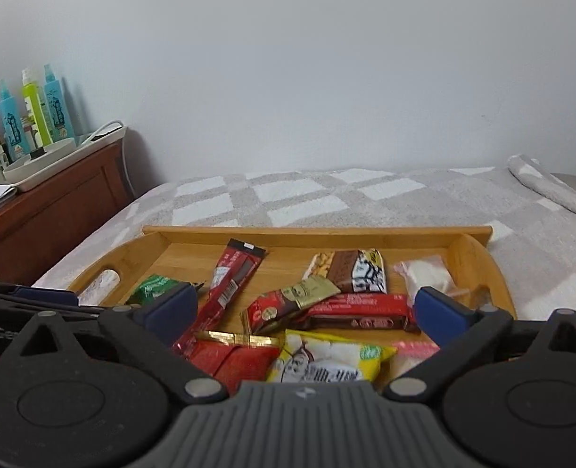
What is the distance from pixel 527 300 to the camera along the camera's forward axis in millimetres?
229

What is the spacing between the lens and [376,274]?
0.265m

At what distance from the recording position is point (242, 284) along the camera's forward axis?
30.8cm

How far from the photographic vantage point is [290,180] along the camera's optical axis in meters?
0.567

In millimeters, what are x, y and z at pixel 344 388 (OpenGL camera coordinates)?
(10, -28, -58)

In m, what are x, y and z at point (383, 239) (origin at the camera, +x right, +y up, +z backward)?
(0.086, -0.005, -0.311)

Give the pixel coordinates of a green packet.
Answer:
(152, 286)

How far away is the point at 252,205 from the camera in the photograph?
48.2 cm

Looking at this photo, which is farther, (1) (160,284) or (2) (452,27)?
(2) (452,27)

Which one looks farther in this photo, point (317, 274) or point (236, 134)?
point (236, 134)

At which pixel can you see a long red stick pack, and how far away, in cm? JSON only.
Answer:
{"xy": [227, 282], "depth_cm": 29.2}

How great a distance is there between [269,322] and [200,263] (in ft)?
0.449

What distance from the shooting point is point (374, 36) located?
471mm

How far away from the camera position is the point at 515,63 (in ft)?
1.361

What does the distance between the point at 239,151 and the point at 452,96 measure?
39.5cm

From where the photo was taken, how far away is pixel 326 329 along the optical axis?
0.797ft

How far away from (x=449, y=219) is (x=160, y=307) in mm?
335

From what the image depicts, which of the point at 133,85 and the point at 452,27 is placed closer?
the point at 452,27

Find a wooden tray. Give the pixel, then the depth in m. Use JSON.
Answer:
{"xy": [154, 249], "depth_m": 0.383}

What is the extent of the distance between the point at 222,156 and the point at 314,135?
19.3cm

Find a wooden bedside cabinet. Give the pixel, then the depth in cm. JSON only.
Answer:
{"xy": [52, 202], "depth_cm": 51.2}
